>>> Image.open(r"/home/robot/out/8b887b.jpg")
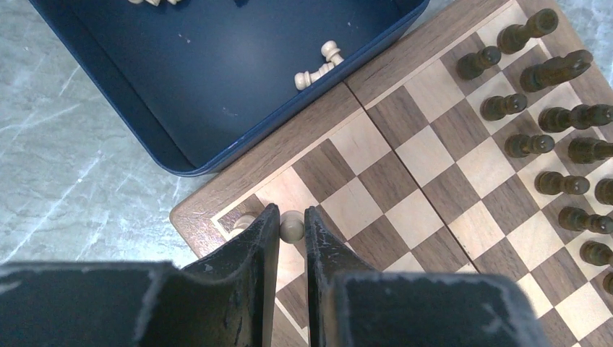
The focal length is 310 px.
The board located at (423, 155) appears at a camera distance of 202 mm.
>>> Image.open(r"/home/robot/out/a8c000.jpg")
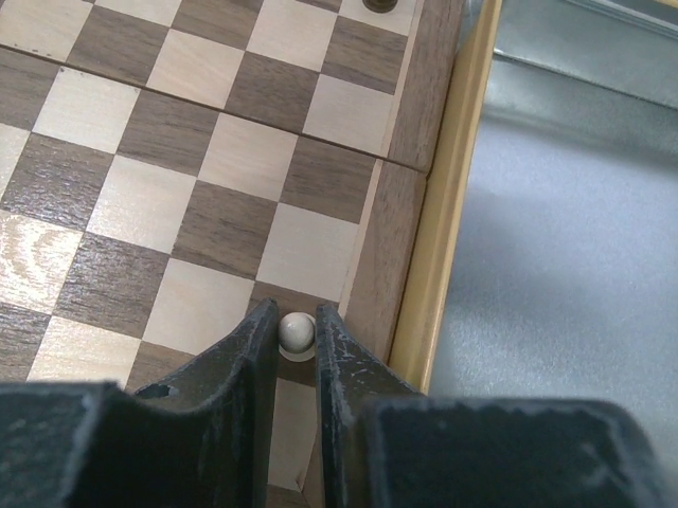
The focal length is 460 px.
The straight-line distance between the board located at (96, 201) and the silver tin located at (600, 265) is 206 mm.
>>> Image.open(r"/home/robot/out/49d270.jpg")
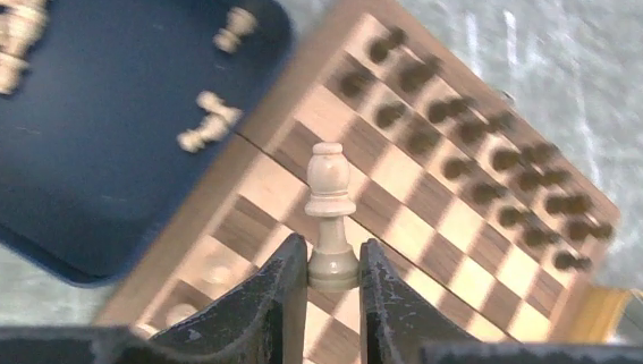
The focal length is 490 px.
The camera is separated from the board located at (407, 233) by 329 mm.
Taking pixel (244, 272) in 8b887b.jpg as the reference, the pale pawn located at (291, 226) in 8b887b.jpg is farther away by 68 mm.
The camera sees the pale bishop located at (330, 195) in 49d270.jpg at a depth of 137 mm.
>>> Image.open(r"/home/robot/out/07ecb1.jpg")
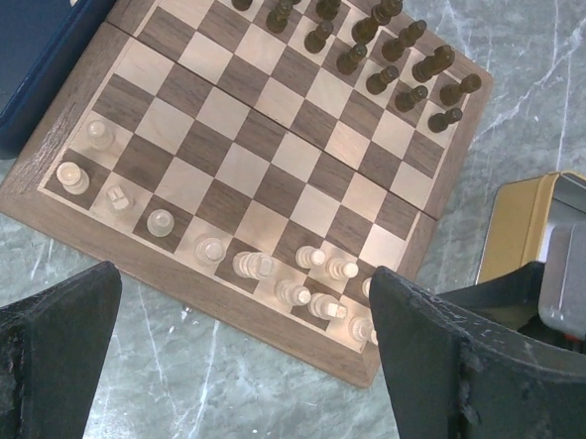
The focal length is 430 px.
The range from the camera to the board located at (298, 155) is 317 mm.
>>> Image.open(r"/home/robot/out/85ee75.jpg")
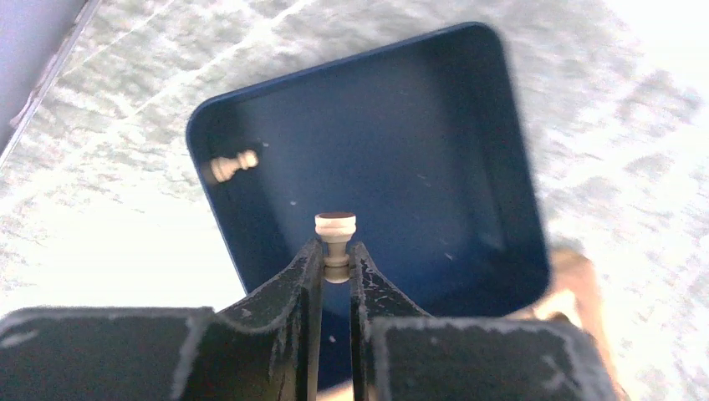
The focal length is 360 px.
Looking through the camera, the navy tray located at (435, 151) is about 264 mm away.
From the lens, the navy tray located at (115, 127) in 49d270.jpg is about 301 mm away.
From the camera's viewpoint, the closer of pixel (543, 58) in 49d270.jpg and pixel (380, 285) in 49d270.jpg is pixel (380, 285) in 49d270.jpg.
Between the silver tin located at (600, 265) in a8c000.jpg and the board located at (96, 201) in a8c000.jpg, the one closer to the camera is the board.
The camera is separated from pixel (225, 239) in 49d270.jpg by 293 mm.
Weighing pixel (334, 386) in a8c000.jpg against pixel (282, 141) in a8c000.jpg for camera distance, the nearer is pixel (334, 386) in a8c000.jpg.
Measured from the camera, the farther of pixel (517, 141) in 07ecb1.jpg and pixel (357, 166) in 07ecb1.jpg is pixel (517, 141) in 07ecb1.jpg.
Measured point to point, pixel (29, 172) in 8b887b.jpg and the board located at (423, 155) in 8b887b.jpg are 273 mm apart.
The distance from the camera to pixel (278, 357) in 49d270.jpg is 80 mm.
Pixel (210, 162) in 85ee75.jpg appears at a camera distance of 225 mm.
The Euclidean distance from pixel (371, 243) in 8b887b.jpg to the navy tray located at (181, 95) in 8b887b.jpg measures 165 mm.
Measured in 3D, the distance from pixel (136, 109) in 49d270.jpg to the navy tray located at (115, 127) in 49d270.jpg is 17 mm.
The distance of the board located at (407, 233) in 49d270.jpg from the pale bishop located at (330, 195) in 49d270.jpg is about 202 mm.
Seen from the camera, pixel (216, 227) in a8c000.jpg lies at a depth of 160 mm.
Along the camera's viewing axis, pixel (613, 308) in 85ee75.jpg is 318 mm out.
